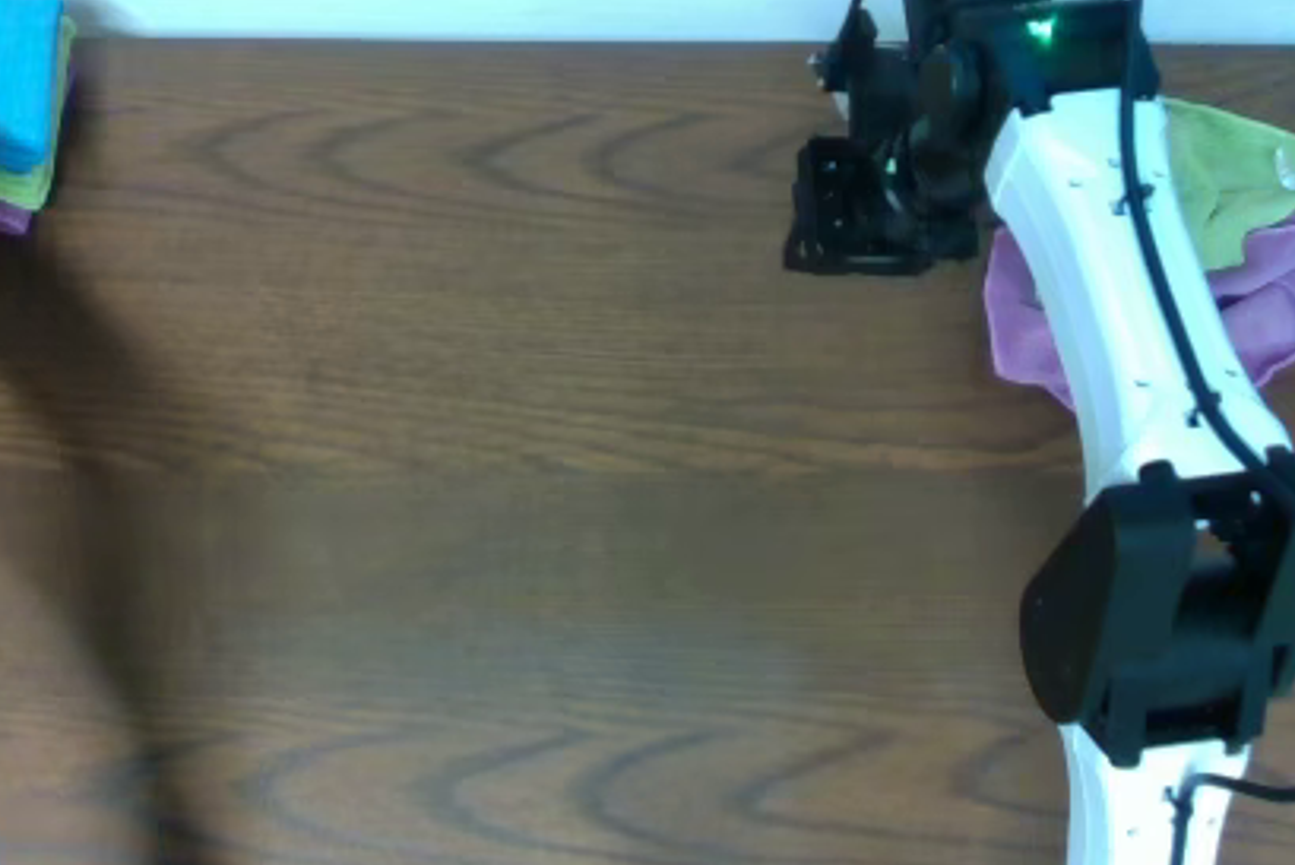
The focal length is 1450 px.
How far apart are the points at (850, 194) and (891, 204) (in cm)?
3.4
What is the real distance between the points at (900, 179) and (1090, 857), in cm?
34.3
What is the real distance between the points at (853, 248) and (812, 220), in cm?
2.7
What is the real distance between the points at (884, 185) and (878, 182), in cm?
0.5
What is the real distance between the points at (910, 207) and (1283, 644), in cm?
29.5
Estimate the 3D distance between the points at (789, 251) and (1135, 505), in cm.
37.9
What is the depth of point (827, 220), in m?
0.769
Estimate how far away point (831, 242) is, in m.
0.768
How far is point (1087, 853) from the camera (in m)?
0.637
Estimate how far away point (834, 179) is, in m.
0.774
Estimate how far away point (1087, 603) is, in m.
0.553
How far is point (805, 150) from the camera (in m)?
0.773
